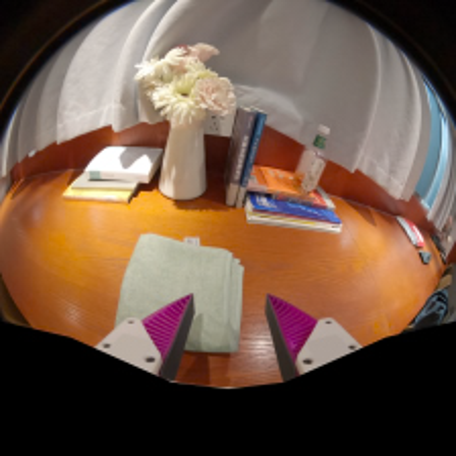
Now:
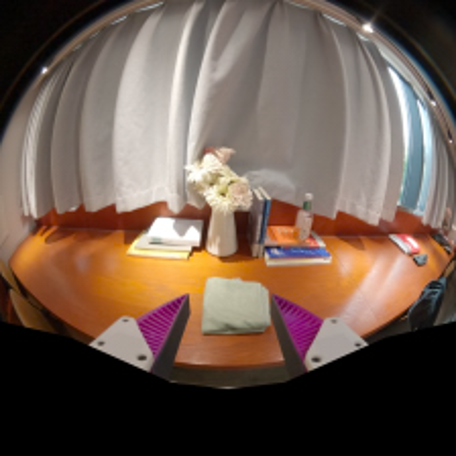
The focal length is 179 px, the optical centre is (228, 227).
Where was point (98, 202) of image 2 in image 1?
[47, 137]
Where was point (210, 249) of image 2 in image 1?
[163, 187]
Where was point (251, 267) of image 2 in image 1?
[222, 222]
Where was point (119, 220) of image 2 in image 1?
[68, 158]
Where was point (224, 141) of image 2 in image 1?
[207, 46]
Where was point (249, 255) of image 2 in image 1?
[221, 202]
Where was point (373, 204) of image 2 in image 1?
[398, 172]
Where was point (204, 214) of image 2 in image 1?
[166, 140]
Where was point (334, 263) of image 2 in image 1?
[345, 235]
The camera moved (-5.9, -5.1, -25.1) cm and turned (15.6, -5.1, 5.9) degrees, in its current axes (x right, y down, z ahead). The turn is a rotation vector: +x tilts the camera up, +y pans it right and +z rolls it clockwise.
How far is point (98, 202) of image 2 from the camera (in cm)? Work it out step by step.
Same point in image 1: (47, 137)
Lens distortion: too large to triangulate
Depth by eye ≈ 65.4 cm
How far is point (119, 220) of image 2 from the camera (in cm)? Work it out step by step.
Same point in image 1: (68, 158)
Lens distortion: too large to triangulate
Depth by eye ≈ 82.1 cm
